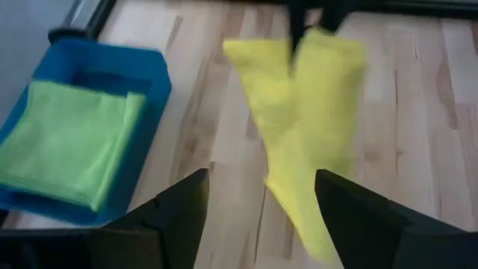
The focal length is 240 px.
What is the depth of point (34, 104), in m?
0.337
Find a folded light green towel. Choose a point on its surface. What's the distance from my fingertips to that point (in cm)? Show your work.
Where the fingertips would meet: pixel (263, 179), depth ≈ 11.0 cm
Folded light green towel: pixel (68, 142), depth ≈ 33.0 cm
Ahead = object depth - fingertip depth = 33.0 - 11.0 = 22.0 cm
Right of the fingertips ≈ -24.8 cm
Down from the fingertips ≈ -1.2 cm
Distance = √(ahead² + right² + down²) = √(22.0² + (-24.8)² + (-1.2)²) = 33.2 cm
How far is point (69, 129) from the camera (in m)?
0.336
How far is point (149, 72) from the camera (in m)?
0.394
